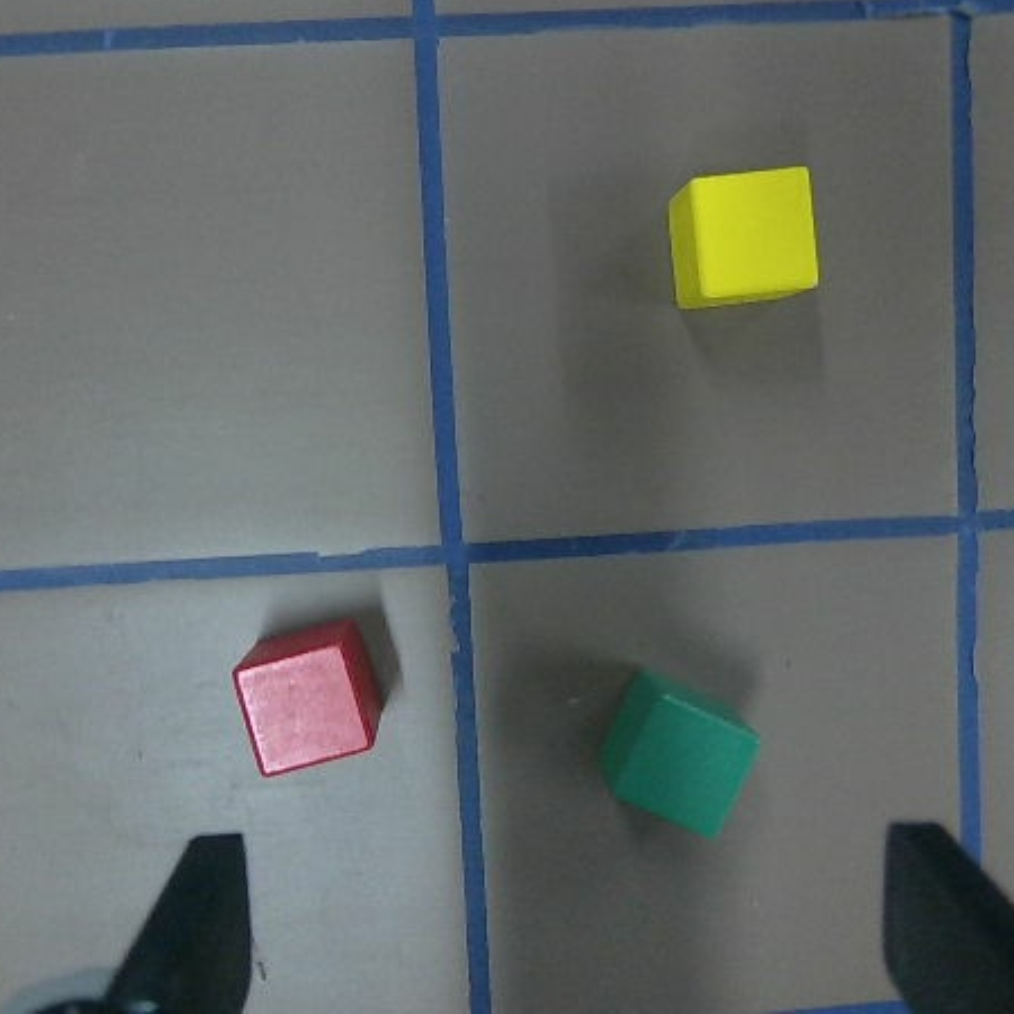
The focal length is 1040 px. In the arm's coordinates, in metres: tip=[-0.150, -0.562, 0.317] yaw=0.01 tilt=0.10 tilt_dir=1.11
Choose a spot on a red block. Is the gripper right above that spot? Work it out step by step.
Red block: at (307, 692)
Spot straight below the gripper: (478, 586)
Error right in the picture ≈ -0.073 m
Error up in the picture ≈ -0.036 m
Picture right, in the arm's axes = (cos(yaw), sin(yaw)) = (cos(0.01), sin(0.01)) = (1.000, 0.010)
Picture up, in the arm's axes = (-sin(yaw), cos(yaw)) = (-0.010, 1.000)
Move = error right · picture right + error up · picture up = -0.073 · (1.000, 0.010) + (-0.036) · (-0.010, 1.000) = (-0.073, -0.037) m
New position = tip + move = (-0.150, -0.562) + (-0.073, -0.037) = (-0.223, -0.599) m
Distance to move = √((-0.073)² + (-0.037)²) = 0.082 m
Lined up (within 0.02 m)? 0.082 ≥ 0.02, so no
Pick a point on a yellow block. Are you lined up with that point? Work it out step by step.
Yellow block: at (744, 230)
Spot straight below the gripper: (478, 586)
Error right in the picture ≈ 0.109 m
Error up in the picture ≈ 0.149 m
Picture right, in the arm's axes = (cos(yaw), sin(yaw)) = (cos(0.01), sin(0.01)) = (1.000, 0.010)
Picture up, in the arm's axes = (-sin(yaw), cos(yaw)) = (-0.010, 1.000)
Move = error right · picture right + error up · picture up = 0.109 · (1.000, 0.010) + 0.149 · (-0.010, 1.000) = (0.108, 0.150) m
New position = tip + move = (-0.150, -0.562) + (0.108, 0.150) = (-0.042, -0.412) m
Distance to move = √(0.108² + 0.150²) = 0.185 m
Lined up (within 0.02 m)? 0.185 ≥ 0.02, so no
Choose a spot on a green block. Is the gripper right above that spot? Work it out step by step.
Green block: at (679, 755)
Spot straight below the gripper: (478, 586)
Error right in the picture ≈ 0.080 m
Error up in the picture ≈ -0.068 m
Picture right, in the arm's axes = (cos(yaw), sin(yaw)) = (cos(0.01), sin(0.01)) = (1.000, 0.010)
Picture up, in the arm's axes = (-sin(yaw), cos(yaw)) = (-0.010, 1.000)
Move = error right · picture right + error up · picture up = 0.080 · (1.000, 0.010) + (-0.068) · (-0.010, 1.000) = (0.081, -0.067) m
New position = tip + move = (-0.150, -0.562) + (0.081, -0.067) = (-0.069, -0.629) m
Distance to move = √(0.081² + (-0.067)²) = 0.105 m
Lined up (within 0.02 m)? 0.105 ≥ 0.02, so no
